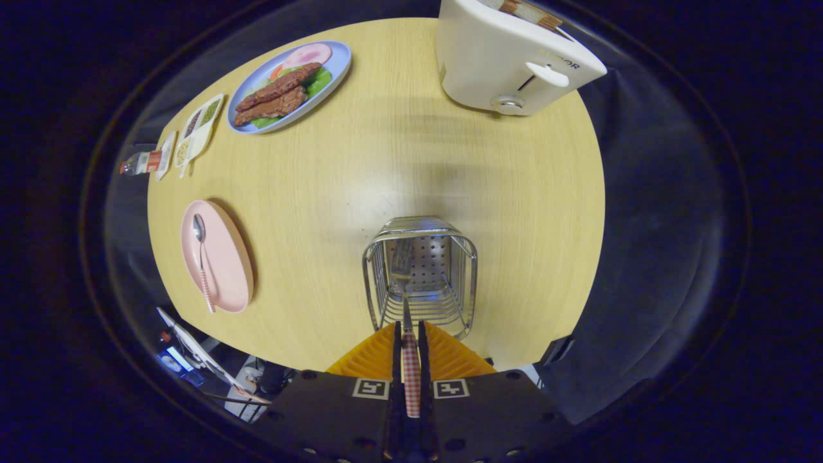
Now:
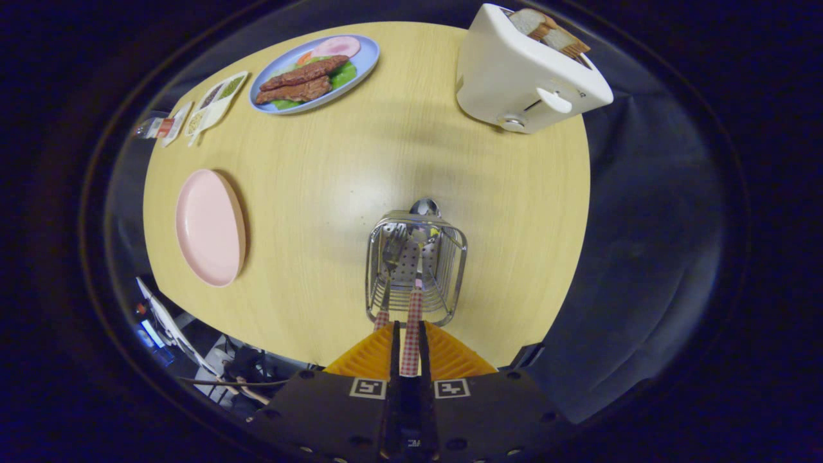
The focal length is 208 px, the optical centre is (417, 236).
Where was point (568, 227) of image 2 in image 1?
[585, 212]
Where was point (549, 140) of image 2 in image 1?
[550, 121]
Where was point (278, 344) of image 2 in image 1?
[301, 360]
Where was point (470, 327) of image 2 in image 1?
[494, 329]
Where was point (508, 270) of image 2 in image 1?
[529, 266]
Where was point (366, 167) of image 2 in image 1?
[359, 175]
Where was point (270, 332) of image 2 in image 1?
[292, 351]
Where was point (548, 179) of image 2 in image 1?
[557, 162]
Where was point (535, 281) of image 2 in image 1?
[558, 274]
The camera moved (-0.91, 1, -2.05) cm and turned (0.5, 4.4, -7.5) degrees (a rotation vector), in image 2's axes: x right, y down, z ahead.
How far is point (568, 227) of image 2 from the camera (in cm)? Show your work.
In image 1: (585, 212)
Lens distortion: too large to triangulate
Estimated depth ≈ 26.5 cm
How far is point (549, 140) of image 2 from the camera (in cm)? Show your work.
In image 1: (550, 121)
Lens distortion: too large to triangulate
Estimated depth ≈ 22.9 cm
